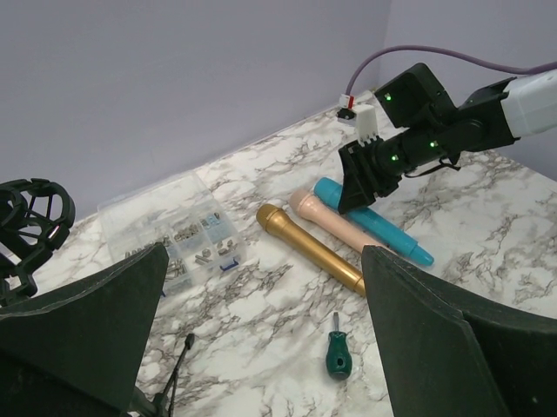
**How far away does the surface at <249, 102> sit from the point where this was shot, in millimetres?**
Approximately 748 mm.

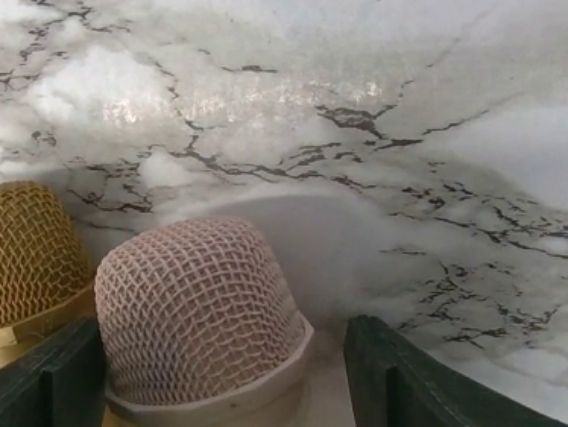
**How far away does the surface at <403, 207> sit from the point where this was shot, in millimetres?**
Approximately 142 mm.

